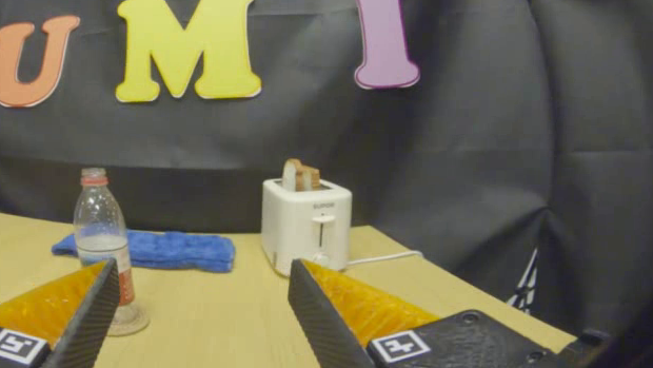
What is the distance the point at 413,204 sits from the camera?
2.696ft

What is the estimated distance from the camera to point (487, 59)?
2.434ft

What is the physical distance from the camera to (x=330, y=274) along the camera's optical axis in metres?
0.144

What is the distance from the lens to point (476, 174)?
797 mm

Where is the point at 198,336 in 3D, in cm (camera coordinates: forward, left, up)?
(38.1, 14.0, -23.3)

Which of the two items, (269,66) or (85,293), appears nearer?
(85,293)

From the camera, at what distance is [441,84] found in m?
0.755

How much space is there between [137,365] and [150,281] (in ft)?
0.838

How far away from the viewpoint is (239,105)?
731mm

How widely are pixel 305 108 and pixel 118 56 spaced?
0.507 m

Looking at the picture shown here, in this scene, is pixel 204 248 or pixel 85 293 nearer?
pixel 85 293

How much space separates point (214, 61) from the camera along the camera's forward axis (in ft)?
2.327

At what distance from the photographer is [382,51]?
73.1 cm

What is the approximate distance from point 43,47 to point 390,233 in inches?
45.01

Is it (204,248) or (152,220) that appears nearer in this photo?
(204,248)

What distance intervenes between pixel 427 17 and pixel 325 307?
0.822 meters

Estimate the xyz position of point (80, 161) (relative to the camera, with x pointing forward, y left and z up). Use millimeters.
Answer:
(701, 620, 41)
